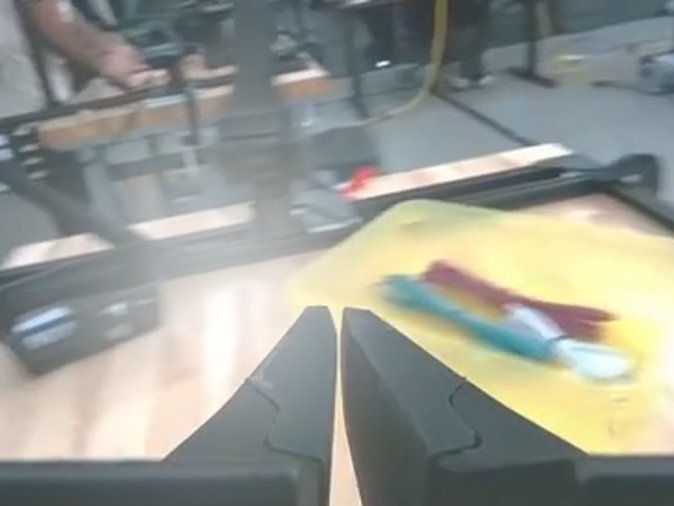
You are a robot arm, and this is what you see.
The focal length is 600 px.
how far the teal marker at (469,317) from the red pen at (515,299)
1.7 inches
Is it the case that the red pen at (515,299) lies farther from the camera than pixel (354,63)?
no
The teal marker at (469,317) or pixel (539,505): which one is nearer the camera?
pixel (539,505)
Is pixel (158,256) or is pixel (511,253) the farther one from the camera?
pixel (158,256)
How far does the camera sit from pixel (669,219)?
23.9 inches
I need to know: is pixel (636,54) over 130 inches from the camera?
yes
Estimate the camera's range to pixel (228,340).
21.1 inches
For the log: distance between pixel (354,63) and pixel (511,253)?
159.3 inches
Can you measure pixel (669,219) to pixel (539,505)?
25.2 inches
